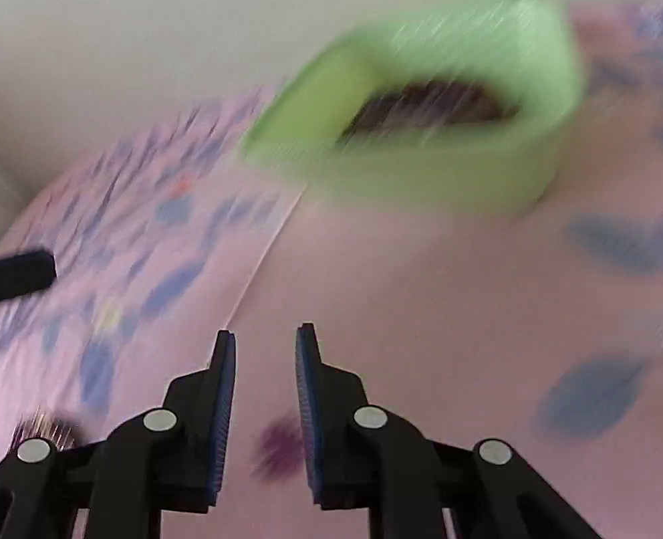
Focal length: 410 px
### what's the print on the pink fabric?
Mostly blue leaf shapes

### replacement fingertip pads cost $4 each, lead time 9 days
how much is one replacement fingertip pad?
$4

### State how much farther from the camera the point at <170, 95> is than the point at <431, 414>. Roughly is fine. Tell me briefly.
By about 282 mm.

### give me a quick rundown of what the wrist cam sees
A black two-finger gripper is open over a pink cloth with a leaf print. A light green open container with something dark inside sits further back, near a plain pale wall. The image is a bit blurry, and a shiny, bristly-looking item is partly visible at the lower left.

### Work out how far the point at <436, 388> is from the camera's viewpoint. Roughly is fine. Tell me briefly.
Roughly 145 mm from the viewpoint.

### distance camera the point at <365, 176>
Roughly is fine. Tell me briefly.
The camera is 179 mm from the point at <365, 176>.

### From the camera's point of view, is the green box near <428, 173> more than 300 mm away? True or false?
false

